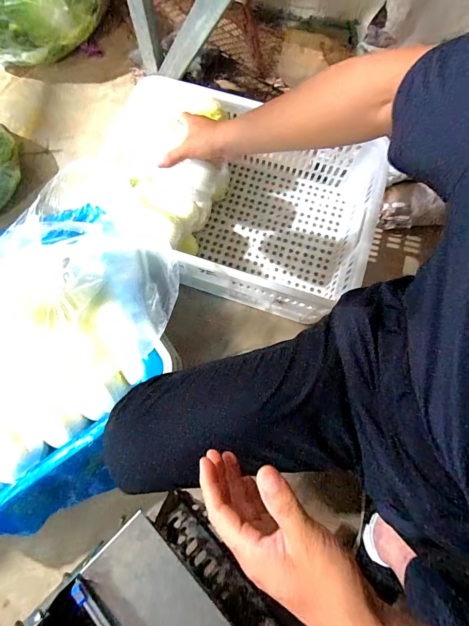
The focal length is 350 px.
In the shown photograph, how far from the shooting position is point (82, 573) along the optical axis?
0.430 meters

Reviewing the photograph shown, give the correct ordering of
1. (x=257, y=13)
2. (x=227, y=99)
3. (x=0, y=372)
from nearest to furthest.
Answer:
1. (x=0, y=372)
2. (x=227, y=99)
3. (x=257, y=13)

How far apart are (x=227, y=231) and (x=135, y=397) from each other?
1.876 ft

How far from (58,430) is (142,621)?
36.2 cm

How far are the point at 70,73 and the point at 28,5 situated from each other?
20.3 cm

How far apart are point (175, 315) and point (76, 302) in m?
0.388

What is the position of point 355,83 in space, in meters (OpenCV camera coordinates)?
(0.137, -0.268, 0.387)

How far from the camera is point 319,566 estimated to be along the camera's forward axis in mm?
270

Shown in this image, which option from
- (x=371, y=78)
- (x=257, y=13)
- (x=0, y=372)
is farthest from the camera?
(x=257, y=13)

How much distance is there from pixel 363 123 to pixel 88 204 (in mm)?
510

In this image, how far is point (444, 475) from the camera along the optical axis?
37.8cm

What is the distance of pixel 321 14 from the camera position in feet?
2.539

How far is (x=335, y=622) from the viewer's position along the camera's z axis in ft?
0.864

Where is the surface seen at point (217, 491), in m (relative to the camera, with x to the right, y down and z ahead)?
(-0.018, 0.156, 0.325)

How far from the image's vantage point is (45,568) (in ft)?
2.548

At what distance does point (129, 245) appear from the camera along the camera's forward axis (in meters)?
0.661

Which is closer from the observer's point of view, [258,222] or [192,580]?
[192,580]

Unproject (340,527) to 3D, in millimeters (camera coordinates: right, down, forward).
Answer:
(217, 444, 796)

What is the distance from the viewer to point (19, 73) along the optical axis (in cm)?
97.2

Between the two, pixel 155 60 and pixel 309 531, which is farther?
pixel 155 60

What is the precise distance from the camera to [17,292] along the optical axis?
0.621 m

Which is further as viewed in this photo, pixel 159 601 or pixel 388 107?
pixel 159 601

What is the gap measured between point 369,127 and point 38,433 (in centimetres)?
75.5
